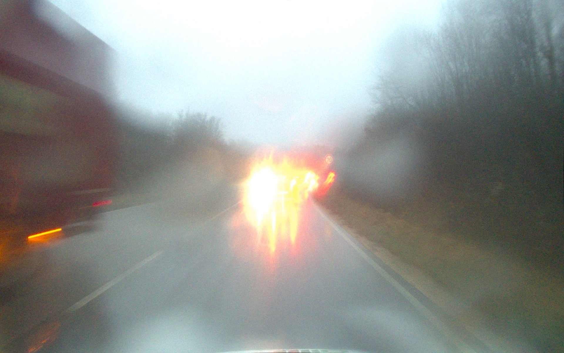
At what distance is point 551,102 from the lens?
520 inches

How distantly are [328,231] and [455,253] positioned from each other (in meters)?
25.5

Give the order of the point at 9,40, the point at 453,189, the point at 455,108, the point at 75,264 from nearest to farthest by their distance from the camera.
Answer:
the point at 9,40, the point at 75,264, the point at 455,108, the point at 453,189

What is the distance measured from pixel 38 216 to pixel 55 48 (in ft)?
6.87

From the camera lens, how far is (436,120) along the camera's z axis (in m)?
27.6

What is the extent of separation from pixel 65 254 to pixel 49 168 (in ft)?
4.84

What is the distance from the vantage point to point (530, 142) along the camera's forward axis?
16.0m

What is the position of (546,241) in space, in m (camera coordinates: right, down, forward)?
(7.37, 1.82, 13.42)

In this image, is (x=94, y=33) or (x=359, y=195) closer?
(x=94, y=33)

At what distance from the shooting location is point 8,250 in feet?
17.6

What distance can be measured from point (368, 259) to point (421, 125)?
21.3 m

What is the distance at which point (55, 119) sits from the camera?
6.30 m

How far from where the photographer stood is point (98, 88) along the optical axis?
7.73m

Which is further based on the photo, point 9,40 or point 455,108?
point 455,108

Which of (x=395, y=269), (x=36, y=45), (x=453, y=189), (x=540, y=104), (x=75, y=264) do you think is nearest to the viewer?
(x=36, y=45)

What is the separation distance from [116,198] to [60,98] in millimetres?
2705

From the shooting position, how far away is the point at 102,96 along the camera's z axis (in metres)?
7.88

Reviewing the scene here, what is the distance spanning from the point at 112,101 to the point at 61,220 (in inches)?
98.6

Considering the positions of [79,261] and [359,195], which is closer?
[79,261]

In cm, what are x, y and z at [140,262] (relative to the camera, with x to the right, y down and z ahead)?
(-243, 140, 788)

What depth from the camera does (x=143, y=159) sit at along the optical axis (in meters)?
39.0

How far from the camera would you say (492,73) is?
16.7 meters

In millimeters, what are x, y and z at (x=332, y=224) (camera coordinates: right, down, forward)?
(3272, 3490, 34151)
